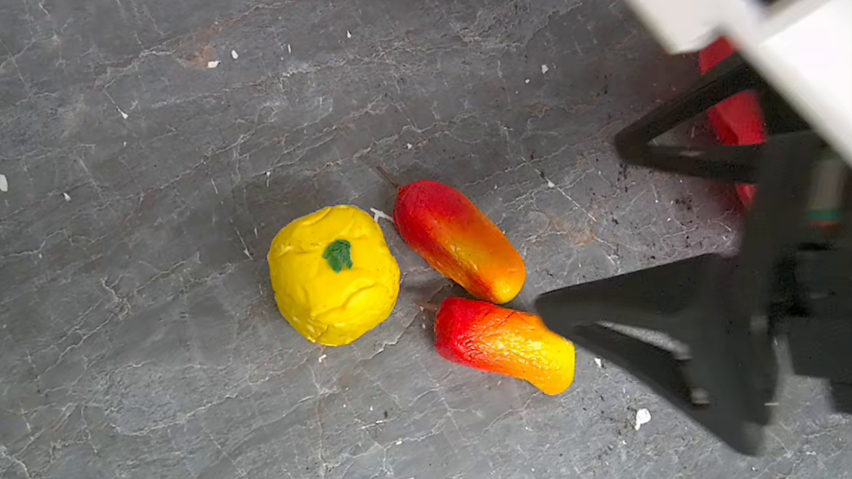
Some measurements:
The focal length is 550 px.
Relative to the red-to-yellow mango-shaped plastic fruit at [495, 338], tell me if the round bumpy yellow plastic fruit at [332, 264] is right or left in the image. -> left
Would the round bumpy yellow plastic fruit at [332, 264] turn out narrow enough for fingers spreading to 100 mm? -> Yes.
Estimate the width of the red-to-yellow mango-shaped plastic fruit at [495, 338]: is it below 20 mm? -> No.
